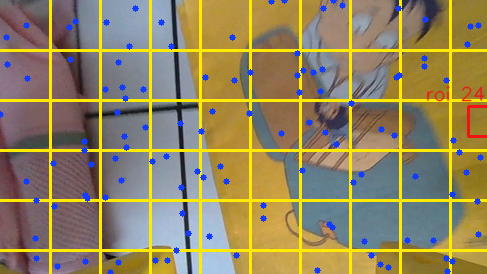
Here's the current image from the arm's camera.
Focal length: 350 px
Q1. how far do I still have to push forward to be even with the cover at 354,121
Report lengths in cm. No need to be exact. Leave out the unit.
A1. 5

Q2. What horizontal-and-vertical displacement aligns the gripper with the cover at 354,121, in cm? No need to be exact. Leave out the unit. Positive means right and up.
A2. (3, 2)

